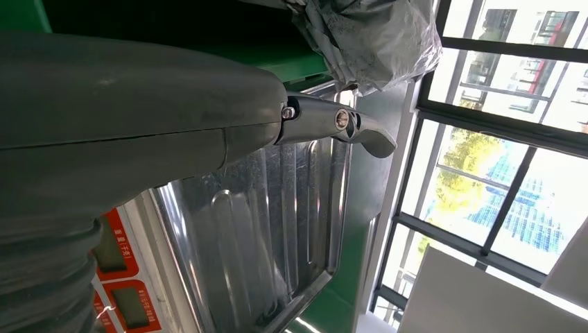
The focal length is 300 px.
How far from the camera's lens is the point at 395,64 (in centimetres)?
21.9
